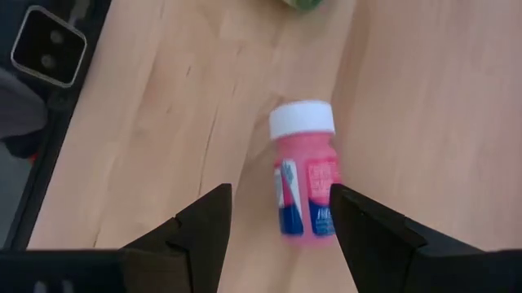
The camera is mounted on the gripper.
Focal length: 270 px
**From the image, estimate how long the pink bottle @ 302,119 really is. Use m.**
0.074 m

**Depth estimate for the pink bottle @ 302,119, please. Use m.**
0.141 m

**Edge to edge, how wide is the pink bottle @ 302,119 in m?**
0.034 m

